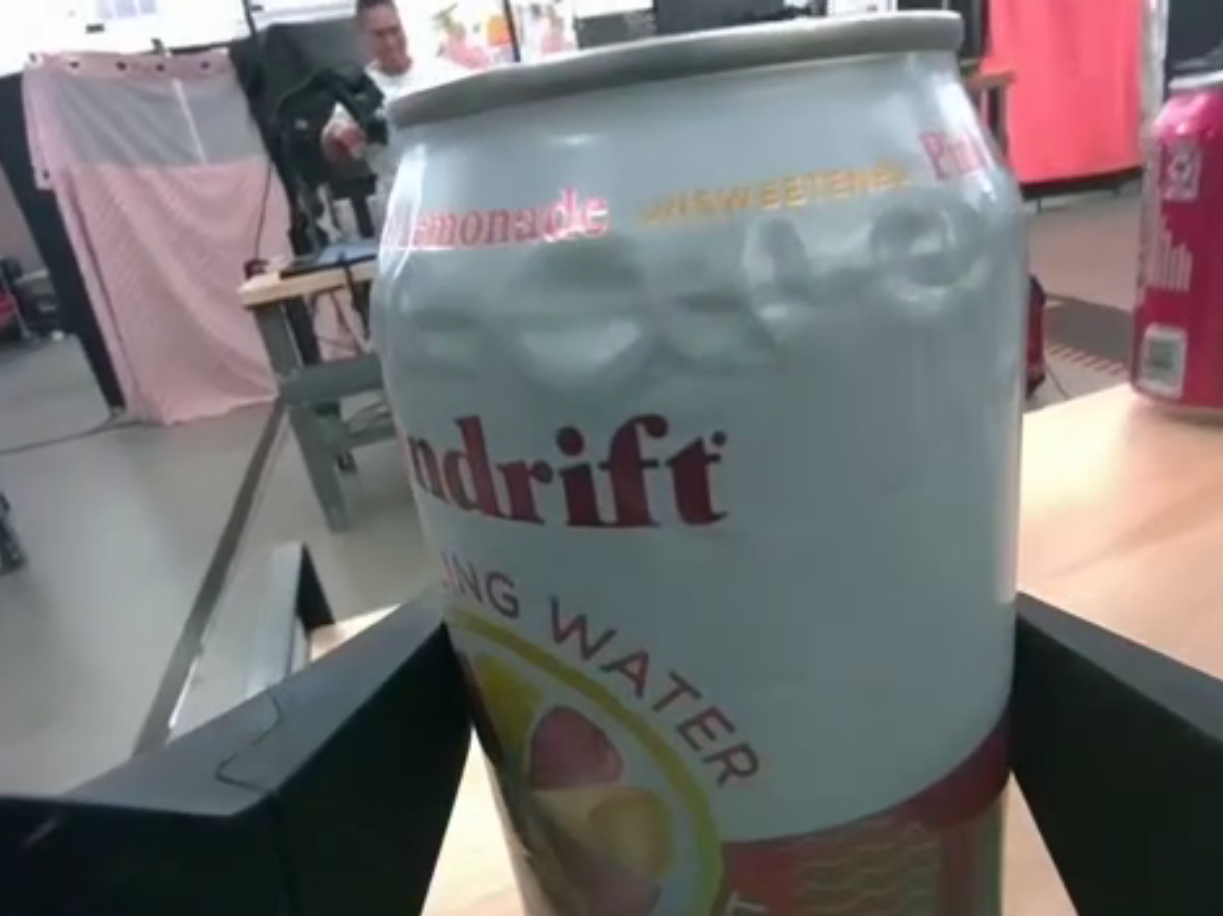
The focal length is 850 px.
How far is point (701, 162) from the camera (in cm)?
6.2
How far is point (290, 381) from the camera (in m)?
2.560
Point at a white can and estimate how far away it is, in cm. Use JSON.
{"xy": [703, 287], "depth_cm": 6.1}
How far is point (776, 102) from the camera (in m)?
0.063
